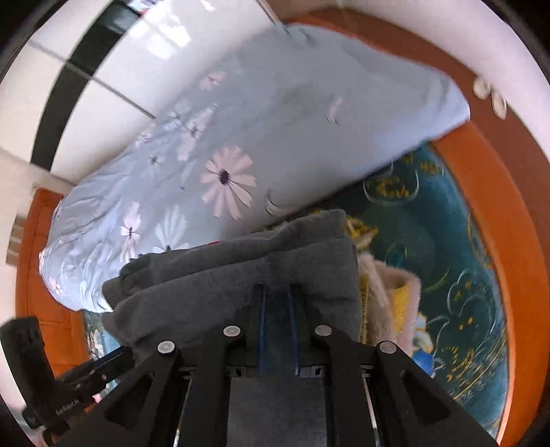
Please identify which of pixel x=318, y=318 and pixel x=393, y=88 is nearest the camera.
It's pixel x=318, y=318.
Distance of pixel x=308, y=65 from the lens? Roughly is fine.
The depth is 35 centimeters.
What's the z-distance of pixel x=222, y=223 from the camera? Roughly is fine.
Around 36 centimeters.
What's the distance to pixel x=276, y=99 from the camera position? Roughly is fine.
Somewhere near 37 centimeters.
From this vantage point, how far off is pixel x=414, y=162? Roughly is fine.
Pixel x=414, y=162 sits about 27 centimeters away.
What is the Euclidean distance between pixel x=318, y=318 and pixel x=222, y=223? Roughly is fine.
Best guess: 31 centimeters.
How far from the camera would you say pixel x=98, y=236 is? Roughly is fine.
Close to 73 centimeters.
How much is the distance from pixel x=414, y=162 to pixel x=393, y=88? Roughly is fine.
~13 centimeters
